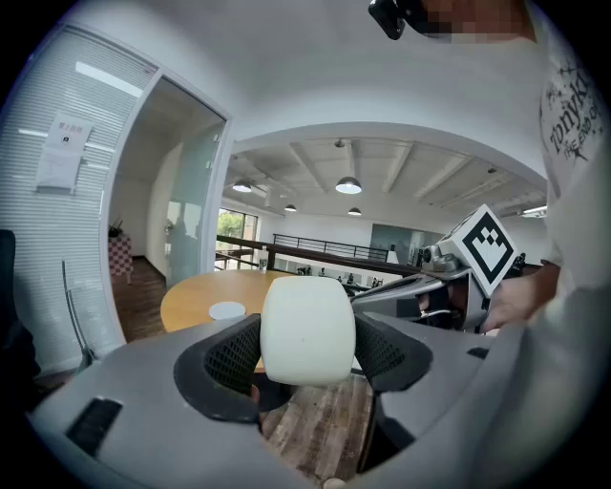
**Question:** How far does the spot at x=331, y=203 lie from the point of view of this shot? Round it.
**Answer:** Seen from the camera, the spot at x=331, y=203 lies at a depth of 685 cm.

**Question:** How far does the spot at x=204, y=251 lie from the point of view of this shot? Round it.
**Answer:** Seen from the camera, the spot at x=204, y=251 lies at a depth of 135 cm.

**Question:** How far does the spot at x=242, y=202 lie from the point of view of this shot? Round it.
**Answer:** Seen from the camera, the spot at x=242, y=202 lies at a depth of 532 cm.

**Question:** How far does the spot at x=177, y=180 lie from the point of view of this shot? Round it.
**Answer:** Seen from the camera, the spot at x=177, y=180 lies at a depth of 152 cm.

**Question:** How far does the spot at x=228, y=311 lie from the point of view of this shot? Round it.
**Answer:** Seen from the camera, the spot at x=228, y=311 lies at a depth of 53 cm.

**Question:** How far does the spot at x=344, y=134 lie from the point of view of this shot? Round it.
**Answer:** Seen from the camera, the spot at x=344, y=134 lies at a depth of 117 cm.

